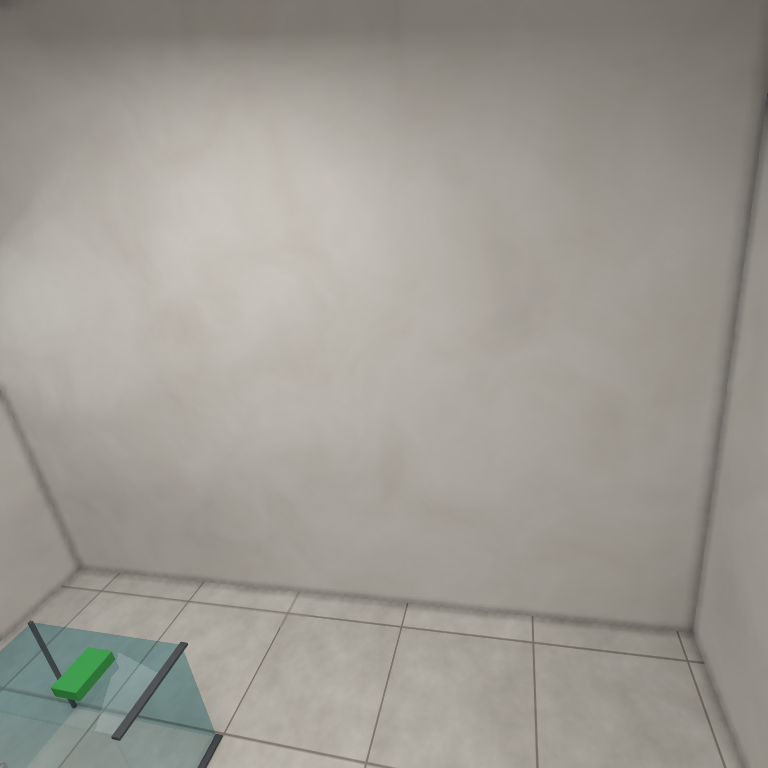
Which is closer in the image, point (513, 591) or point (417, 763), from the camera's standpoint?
point (417, 763)

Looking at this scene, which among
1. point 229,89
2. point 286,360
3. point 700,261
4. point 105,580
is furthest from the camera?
point 105,580

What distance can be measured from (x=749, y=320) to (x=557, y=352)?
474 mm

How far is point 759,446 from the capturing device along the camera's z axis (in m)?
1.195

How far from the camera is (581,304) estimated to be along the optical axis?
4.559 ft

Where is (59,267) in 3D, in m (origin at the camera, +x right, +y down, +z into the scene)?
(-1.220, -0.438, 1.801)

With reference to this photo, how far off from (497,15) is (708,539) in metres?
1.647

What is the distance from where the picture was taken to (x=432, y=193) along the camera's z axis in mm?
1376

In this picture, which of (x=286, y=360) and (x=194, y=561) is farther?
(x=194, y=561)

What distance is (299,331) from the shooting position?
5.420ft

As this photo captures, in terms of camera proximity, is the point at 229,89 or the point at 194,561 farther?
the point at 194,561

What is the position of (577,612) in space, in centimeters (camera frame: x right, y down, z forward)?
(73.2, 86.4, 181.2)

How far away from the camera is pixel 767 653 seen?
1182 mm

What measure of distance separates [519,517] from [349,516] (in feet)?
2.148

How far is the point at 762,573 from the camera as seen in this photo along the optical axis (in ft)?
3.926

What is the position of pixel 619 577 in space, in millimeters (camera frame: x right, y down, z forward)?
(839, 690, 1708)

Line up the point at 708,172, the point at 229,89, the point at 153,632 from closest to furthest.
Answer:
the point at 708,172 → the point at 229,89 → the point at 153,632

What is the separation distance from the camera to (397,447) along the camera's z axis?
1732 millimetres

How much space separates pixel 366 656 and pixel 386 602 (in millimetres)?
260

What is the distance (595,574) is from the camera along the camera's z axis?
1728mm

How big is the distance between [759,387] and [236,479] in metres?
1.780

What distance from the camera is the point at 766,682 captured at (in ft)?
3.907

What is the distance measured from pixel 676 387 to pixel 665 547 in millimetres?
586
